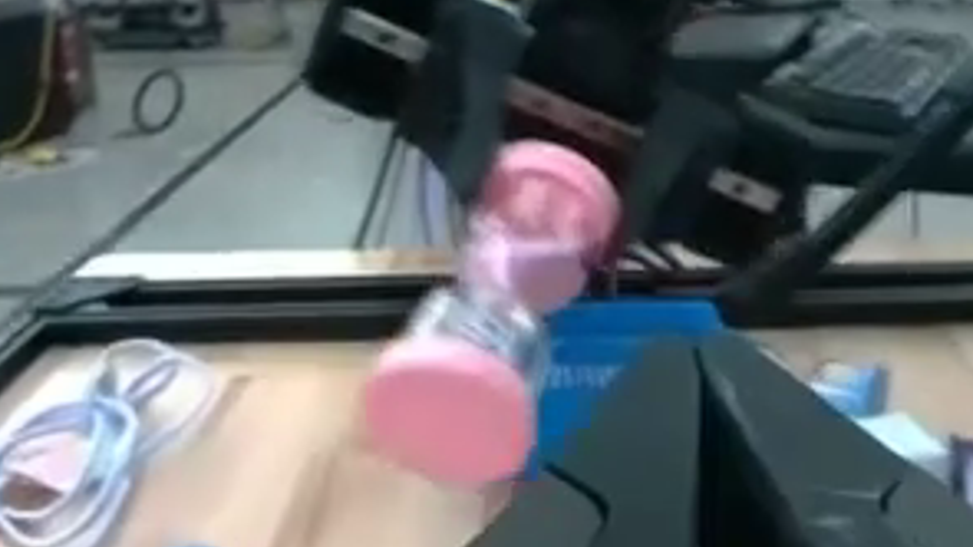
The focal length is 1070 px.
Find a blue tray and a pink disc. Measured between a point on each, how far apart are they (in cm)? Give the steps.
Blue tray: at (601, 331), depth ≈ 63.6 cm
Pink disc: at (446, 397), depth ≈ 26.1 cm
Difference in the image plane ≈ 5.1 cm
Depth difference = 63.6 − 26.1 = 37.5 cm
Straight-line distance = √(difference in the image plane² + depth difference²) = √(5.1² + 37.5²) = 37.8 cm
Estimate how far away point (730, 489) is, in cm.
8.6
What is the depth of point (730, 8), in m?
1.230
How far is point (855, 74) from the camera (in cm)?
109.2
